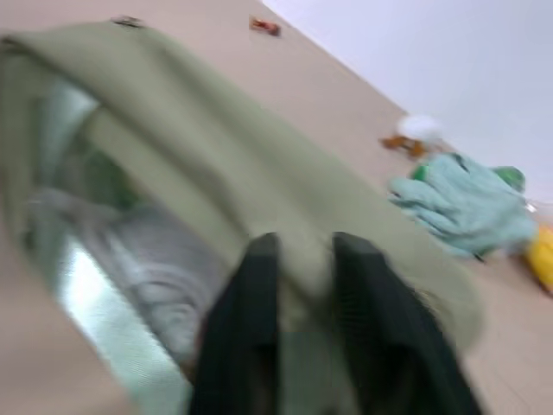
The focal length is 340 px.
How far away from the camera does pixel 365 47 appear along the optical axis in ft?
2.362

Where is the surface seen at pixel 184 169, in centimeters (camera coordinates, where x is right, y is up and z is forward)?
(-3.1, 1.3, 12.1)

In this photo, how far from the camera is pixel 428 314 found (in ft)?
0.225

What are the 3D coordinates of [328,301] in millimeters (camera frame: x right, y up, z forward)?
(15, -25, 92)

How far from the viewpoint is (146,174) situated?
0.125 metres

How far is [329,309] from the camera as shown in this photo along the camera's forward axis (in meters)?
0.092

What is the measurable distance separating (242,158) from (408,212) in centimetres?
33.4

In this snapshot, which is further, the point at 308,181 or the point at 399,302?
the point at 308,181

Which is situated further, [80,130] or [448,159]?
[448,159]

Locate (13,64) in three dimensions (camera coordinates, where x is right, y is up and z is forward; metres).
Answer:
(-0.108, 0.060, 0.142)

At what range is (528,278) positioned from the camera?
409 mm

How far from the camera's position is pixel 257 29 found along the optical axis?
28.56 inches

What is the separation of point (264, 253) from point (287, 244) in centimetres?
2.0

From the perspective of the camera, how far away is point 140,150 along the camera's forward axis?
0.423 ft

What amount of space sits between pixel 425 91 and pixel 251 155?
654mm

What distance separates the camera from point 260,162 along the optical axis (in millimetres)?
119

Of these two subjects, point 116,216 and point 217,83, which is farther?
point 116,216

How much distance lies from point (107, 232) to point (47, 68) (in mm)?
90

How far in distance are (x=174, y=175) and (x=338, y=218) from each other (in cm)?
6.0

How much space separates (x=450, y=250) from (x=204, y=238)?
0.362m

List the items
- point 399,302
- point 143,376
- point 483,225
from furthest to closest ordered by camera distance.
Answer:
point 483,225 > point 143,376 > point 399,302

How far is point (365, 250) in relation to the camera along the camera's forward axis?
82 millimetres

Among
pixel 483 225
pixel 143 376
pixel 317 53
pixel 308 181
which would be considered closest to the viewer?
pixel 308 181
